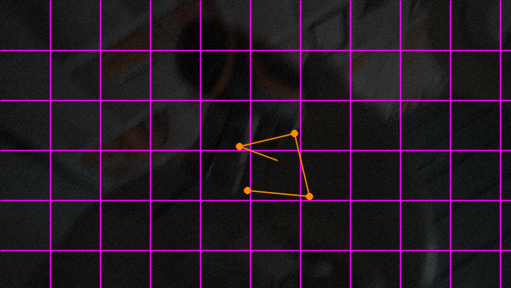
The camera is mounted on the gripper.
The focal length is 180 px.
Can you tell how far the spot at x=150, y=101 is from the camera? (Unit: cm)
The camera is separated from the spot at x=150, y=101 by 45.6cm.
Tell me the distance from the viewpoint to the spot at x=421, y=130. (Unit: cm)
The range from the camera to the spot at x=421, y=130 is 204.7cm.
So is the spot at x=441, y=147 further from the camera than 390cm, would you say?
Nope
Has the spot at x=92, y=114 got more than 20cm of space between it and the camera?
Yep
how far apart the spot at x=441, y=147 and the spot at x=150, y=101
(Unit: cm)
From the spot at x=441, y=147 to the spot at x=150, y=101 it is 267.2cm.
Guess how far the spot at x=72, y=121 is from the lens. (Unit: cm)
Along the camera's viewing axis, the spot at x=72, y=121 is 43.1cm out.
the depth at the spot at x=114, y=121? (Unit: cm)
Along the camera's viewing axis, the spot at x=114, y=121 is 45.8cm out.
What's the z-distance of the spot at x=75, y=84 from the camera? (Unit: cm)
The picture puts the spot at x=75, y=84 at a depth of 39.2cm.
